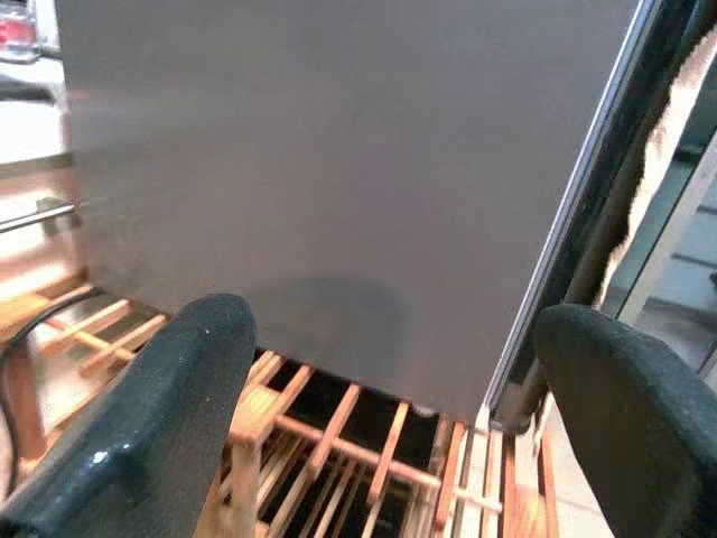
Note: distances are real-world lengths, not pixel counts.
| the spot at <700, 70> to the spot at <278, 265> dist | 278 mm |
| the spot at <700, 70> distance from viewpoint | 210 mm |
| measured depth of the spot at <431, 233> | 295 mm |
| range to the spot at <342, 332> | 356 mm |
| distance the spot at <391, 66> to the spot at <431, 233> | 104 mm |
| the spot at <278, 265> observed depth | 351 mm |
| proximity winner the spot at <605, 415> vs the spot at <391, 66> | the spot at <605, 415> |
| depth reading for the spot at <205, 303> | 89 mm |
